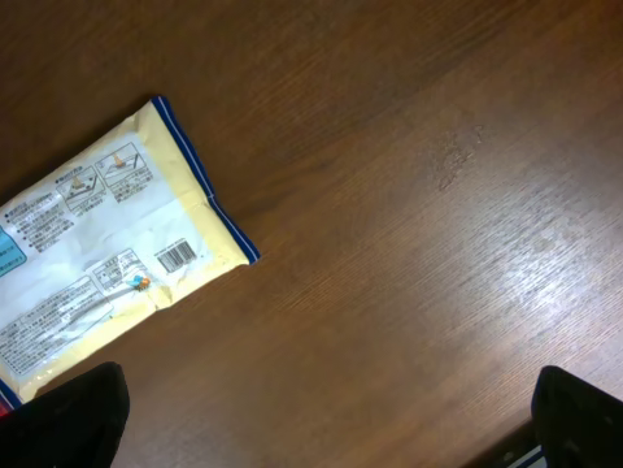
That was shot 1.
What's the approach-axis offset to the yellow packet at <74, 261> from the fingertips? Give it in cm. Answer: ~19.1 cm
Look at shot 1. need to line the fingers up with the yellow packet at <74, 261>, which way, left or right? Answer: Left
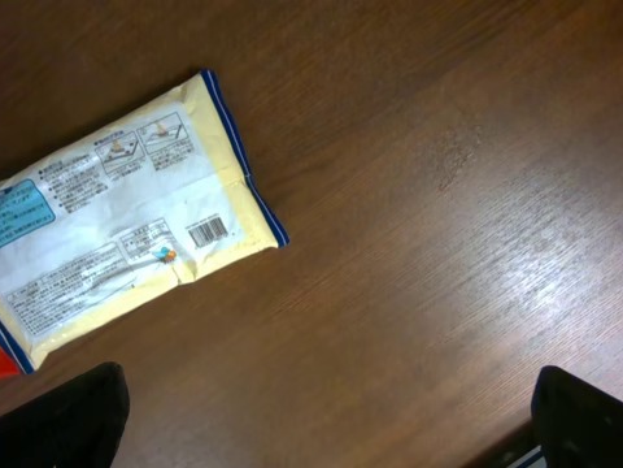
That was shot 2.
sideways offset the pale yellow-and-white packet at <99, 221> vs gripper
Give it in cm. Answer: 16.5 cm to the left
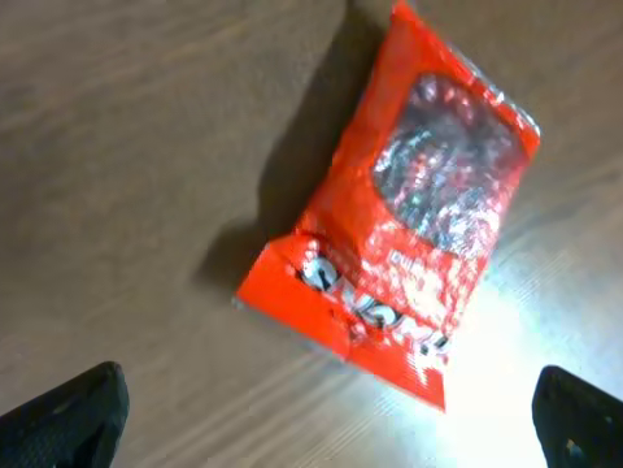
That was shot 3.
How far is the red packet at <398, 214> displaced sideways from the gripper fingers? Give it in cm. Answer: 3.0 cm to the right
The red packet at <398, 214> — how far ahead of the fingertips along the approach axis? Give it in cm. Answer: ~9.9 cm
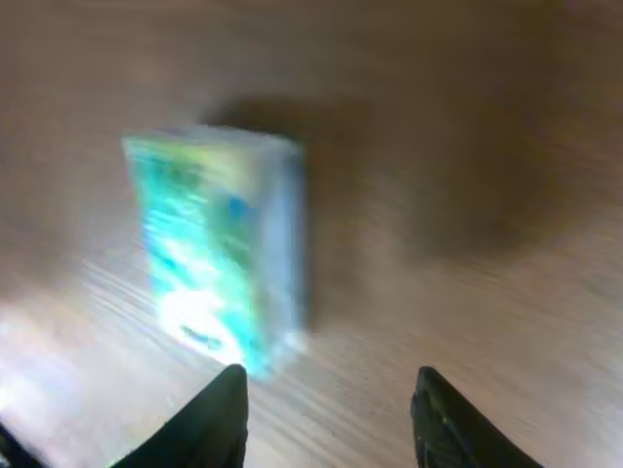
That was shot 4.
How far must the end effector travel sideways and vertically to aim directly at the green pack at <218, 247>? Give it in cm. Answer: 3.3 cm to the left, then 1.5 cm up
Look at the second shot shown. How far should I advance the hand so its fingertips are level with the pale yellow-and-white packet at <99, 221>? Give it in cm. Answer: ~20.2 cm
